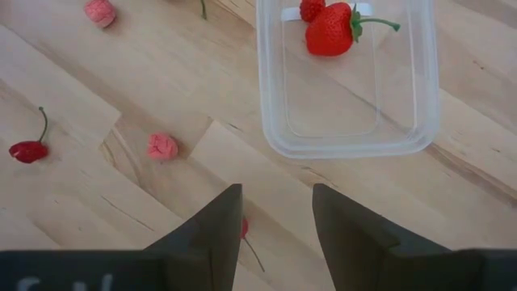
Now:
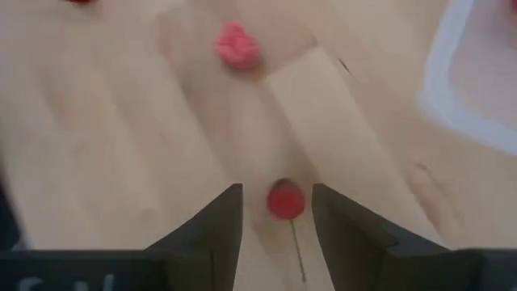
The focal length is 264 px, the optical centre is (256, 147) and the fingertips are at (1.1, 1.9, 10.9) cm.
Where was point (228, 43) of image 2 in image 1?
[155, 149]
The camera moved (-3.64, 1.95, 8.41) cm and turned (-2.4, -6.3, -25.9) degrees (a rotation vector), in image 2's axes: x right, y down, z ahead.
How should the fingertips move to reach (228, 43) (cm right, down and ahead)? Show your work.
Same point in image 1: (155, 149)
Lens distortion: small
With the camera's turn undone = (155, 149) rotated by (2.4, 6.3, 25.9) degrees = (197, 102)
Parallax in y = 102 − 43 = 59 px
Pixels from centre = 102 − 147 = -45 px
Depth = (focal length × move down − pixels from centre × move ahead) / parallax = (264 × 1.95 − (-45) × 8.41) / 59 = (514.8 − (-378.45)) / 59 = 893.25 / 59 = 15.1 cm
Right of the camera = (x − centre x) × depth / focal length = (228 − 256) × 15.1 / 264 = -1.6 cm
Down from the camera = (y − centre y) × depth / focal length = (43 − 147) × 15.1 / 264 = -5.9 cm
From the fingertips = (right, down, depth) − fingertips = (-1.6, -5.9, 15.1) − (1.1, 1.9, 10.9) = (-2.7, -7.8, 4.2) cm
Would the fingertips close on that exact spot? no
